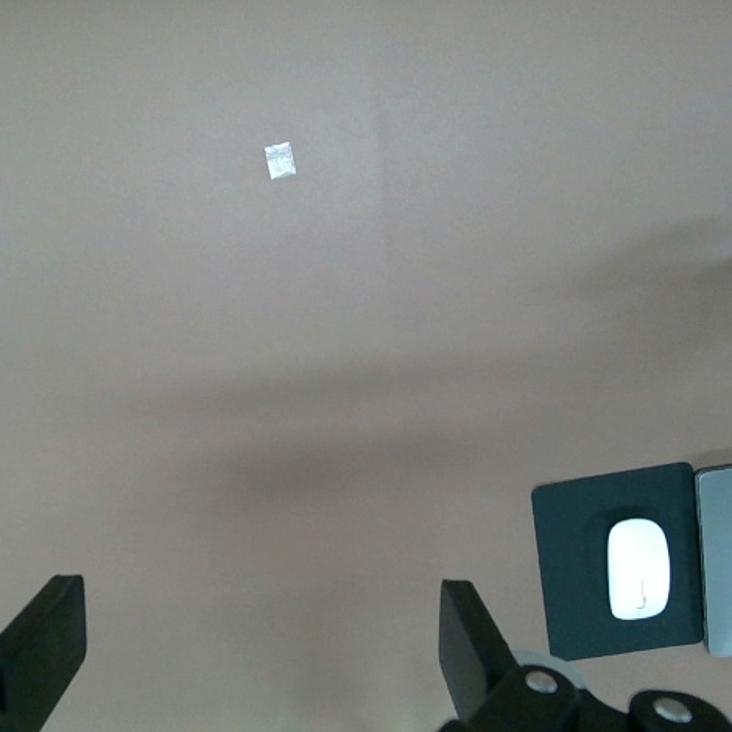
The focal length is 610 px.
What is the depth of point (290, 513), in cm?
62.8
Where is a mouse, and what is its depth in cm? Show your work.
Position in the image: (637, 544)
Opposite edges: (608, 569), (670, 569)
Apparent size = 670 - 608 = 62 px
Real size ≈ 6.2 cm
Depth = focal length · real size / apparent size = 610 · 6.2 / 62 = 61.0 cm
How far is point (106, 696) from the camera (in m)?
0.680
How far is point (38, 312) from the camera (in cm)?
59.6
